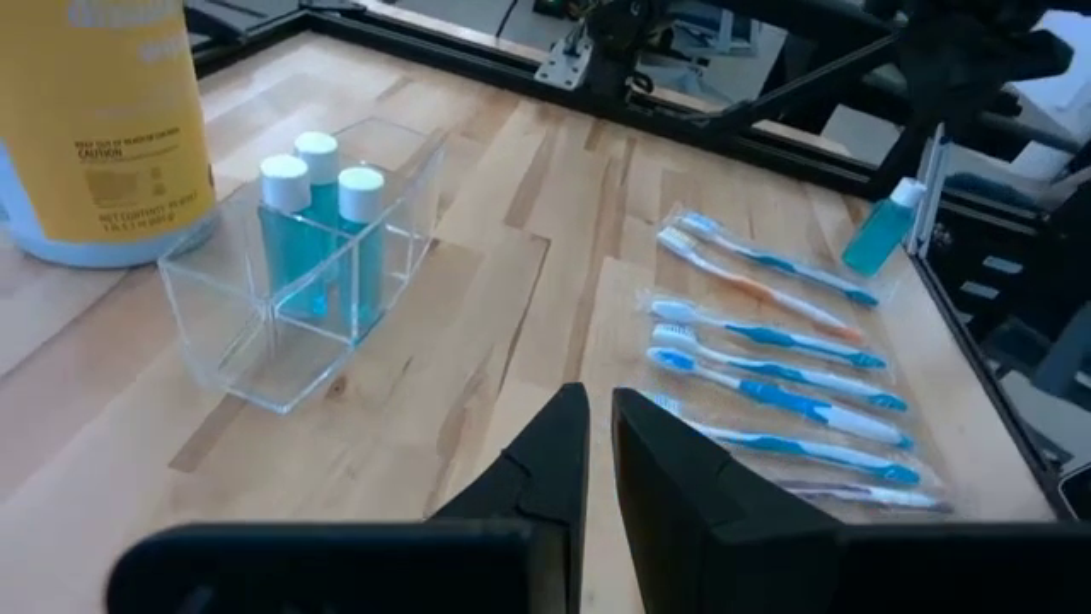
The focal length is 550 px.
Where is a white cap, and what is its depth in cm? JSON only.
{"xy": [285, 179], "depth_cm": 28.1}
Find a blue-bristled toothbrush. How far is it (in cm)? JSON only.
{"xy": [669, 359], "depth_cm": 37.5}
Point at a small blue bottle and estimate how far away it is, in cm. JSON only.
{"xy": [883, 229], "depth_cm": 50.7}
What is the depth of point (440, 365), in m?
0.336
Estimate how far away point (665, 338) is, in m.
0.392
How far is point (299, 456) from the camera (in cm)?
27.1
